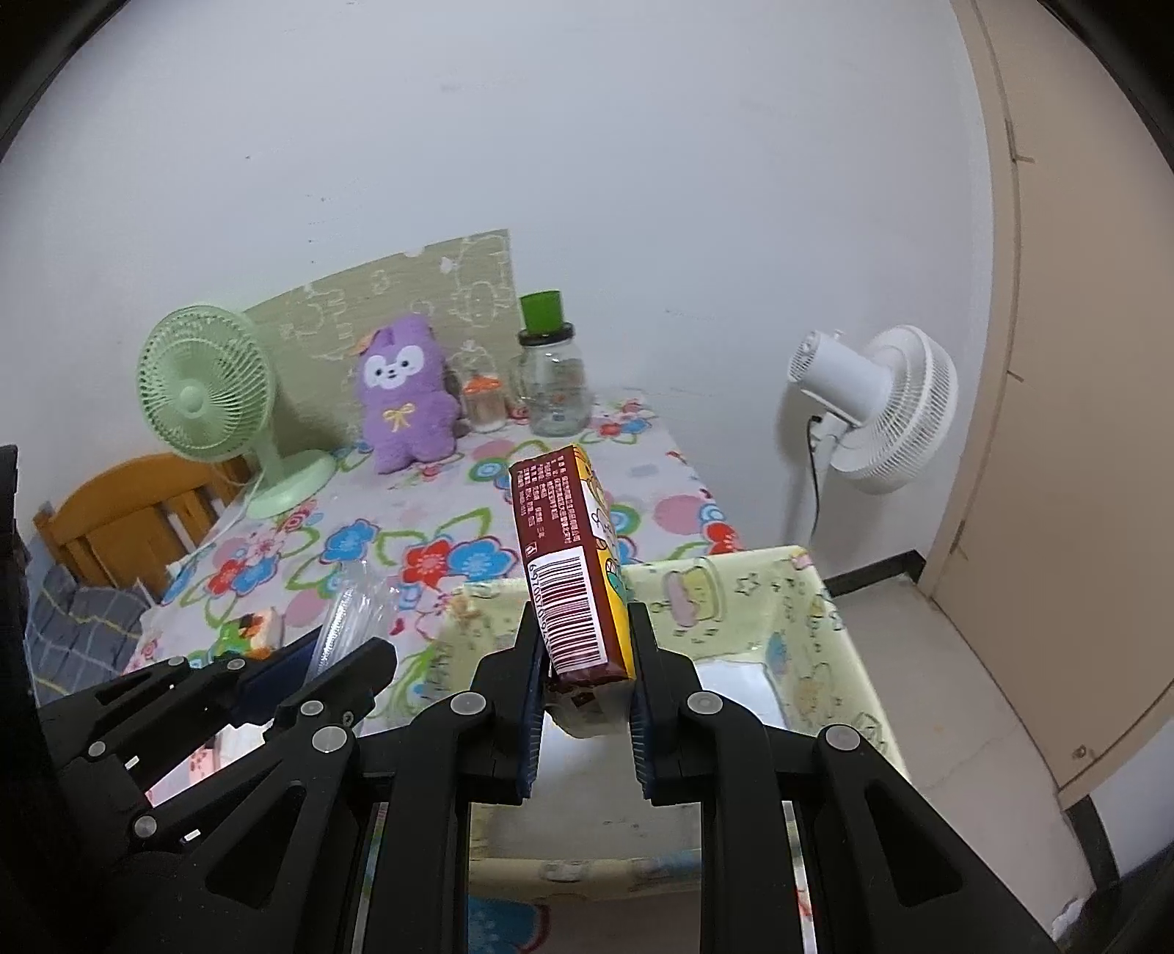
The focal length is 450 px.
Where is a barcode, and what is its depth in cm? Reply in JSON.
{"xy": [569, 621], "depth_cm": 9.4}
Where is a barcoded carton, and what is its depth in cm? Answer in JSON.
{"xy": [560, 508], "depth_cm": 11.6}
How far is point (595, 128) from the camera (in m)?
0.487
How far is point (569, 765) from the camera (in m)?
0.230
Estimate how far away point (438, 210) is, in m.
0.528
